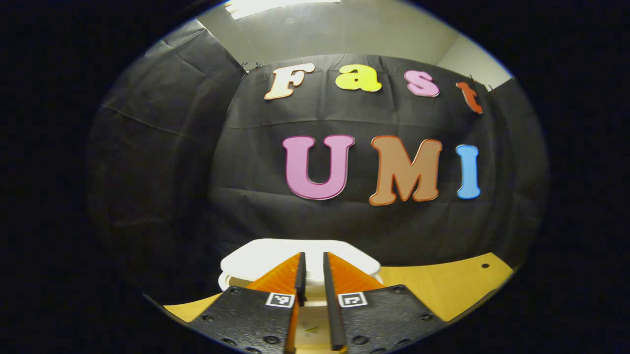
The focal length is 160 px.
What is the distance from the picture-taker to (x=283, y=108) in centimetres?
69.1

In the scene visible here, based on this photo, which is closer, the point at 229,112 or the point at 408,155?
the point at 408,155

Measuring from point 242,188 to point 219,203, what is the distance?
0.167 metres

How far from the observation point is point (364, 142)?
58.9cm

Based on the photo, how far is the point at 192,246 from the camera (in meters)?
0.510

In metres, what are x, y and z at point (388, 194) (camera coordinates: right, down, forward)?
(0.288, 0.071, 0.557)

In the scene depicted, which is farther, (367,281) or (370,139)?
(370,139)

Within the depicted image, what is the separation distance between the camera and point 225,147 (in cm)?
71.0

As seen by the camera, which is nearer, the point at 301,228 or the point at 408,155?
the point at 408,155

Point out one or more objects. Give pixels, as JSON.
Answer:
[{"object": "bin lid", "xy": [266, 257]}]

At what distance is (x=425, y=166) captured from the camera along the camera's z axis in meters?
0.516

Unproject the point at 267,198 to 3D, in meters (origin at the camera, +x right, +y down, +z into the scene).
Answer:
(-0.220, 0.107, 0.687)

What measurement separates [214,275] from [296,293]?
964mm

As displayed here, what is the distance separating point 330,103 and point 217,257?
112.4 centimetres

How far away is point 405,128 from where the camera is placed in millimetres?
540

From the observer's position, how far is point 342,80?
623 mm

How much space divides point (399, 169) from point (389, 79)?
0.524 m

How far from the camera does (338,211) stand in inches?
24.43
